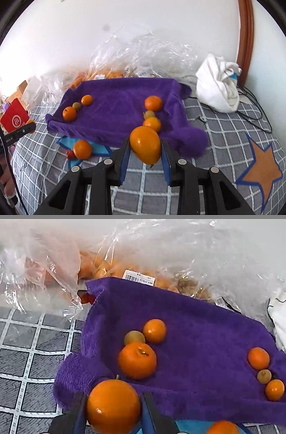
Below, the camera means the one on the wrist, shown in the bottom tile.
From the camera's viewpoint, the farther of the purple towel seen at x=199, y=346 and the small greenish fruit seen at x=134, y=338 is the purple towel.
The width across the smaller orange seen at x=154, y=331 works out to 0.032 m.
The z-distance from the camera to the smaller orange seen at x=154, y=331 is 0.271 m.
